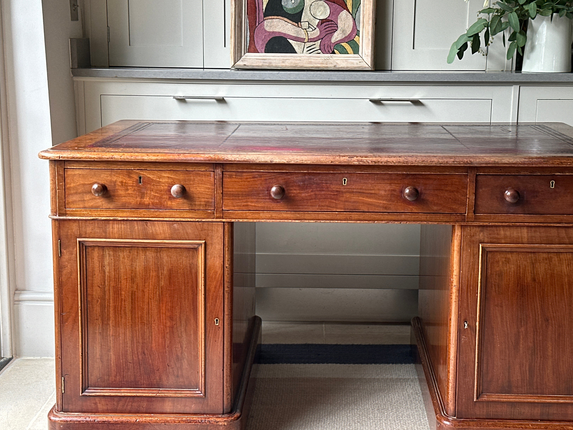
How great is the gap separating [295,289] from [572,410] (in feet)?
4.62

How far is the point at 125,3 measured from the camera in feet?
9.75

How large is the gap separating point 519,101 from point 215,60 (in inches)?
50.6

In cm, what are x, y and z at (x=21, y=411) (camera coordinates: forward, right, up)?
(217, -81, -60)

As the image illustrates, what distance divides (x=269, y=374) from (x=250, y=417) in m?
0.31

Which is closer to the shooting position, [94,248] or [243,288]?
[94,248]

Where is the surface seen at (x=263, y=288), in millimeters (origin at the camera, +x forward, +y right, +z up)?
(2990, -96, -316)

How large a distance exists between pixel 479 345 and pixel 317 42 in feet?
5.22

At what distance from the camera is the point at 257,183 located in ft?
5.69

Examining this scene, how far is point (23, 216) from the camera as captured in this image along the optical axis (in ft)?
8.28

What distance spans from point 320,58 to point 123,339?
155 cm

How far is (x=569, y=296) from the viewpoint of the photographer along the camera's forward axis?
174cm

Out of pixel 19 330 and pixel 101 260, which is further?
pixel 19 330

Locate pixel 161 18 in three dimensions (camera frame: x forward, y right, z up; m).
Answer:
(2.99, -0.53, 0.84)

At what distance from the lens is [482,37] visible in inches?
116

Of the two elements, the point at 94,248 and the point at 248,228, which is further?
the point at 248,228

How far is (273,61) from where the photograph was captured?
290 centimetres

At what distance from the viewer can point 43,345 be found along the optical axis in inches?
101

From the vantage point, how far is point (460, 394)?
1.81 m

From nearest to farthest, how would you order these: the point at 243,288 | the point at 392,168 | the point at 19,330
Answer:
the point at 392,168
the point at 243,288
the point at 19,330

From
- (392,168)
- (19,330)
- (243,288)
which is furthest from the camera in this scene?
(19,330)

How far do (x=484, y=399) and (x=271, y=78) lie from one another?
4.93 ft

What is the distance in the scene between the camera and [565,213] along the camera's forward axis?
170 cm
